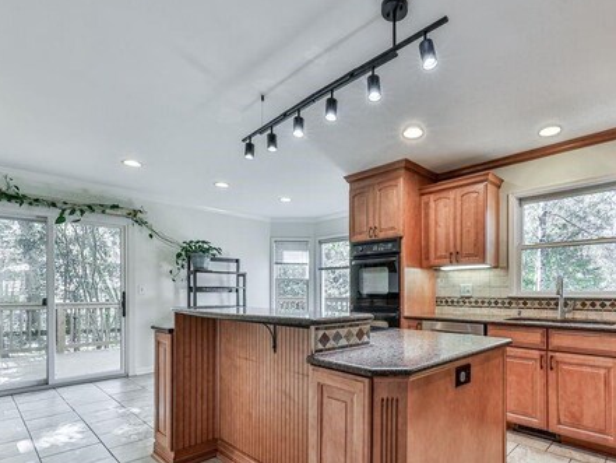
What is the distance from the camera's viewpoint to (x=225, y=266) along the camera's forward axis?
623 centimetres

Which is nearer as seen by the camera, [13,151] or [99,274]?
[13,151]

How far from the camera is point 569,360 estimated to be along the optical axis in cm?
246

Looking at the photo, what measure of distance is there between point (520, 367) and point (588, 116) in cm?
193

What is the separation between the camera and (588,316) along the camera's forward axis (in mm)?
2868

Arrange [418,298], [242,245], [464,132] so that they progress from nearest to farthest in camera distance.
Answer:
1. [464,132]
2. [418,298]
3. [242,245]

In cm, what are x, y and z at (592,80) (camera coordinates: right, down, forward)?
(174, -91, 226)

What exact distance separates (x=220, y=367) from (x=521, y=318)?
8.26 ft

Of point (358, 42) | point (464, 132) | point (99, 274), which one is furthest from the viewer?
point (99, 274)

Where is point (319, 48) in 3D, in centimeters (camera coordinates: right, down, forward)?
(8, -94, 212)

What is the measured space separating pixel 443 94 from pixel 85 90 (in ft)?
7.61

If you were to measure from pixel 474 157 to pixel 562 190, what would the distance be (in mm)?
833

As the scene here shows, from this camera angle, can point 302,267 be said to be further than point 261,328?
Yes

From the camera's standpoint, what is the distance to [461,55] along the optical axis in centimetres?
211

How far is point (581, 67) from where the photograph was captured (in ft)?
7.02

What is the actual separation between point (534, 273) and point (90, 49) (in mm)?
3648

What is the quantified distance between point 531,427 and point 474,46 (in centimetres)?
269

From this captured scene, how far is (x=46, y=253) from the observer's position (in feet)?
15.6

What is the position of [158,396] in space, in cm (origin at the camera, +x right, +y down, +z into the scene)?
(-100, 113, 262)

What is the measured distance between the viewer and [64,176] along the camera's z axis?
4794 mm

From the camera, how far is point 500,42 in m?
1.99

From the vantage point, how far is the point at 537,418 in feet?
8.44
